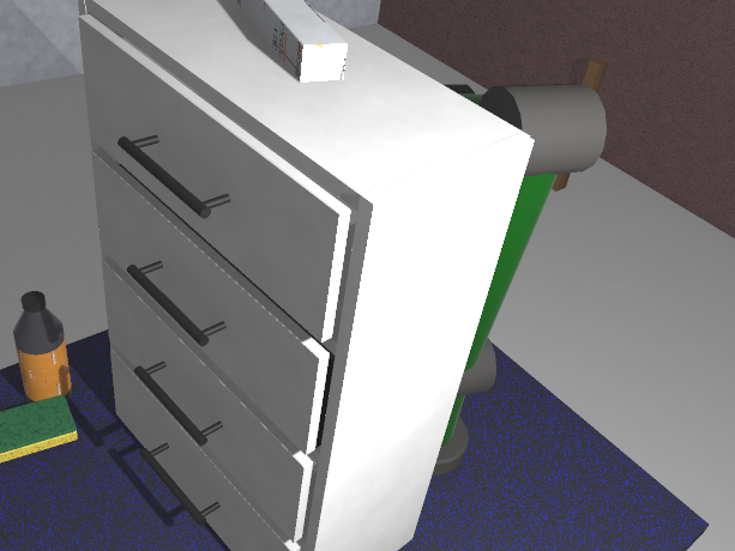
| the bottle at [41, 350] z distance from camera | 1116 mm |
| camera-to-box at [296, 35] distance | 712 mm |
| distance from the box at [296, 35] to the sponge at [29, 429] | 729 mm |
| distance between the bottle at [41, 350] and point [104, 486] | 210 mm |
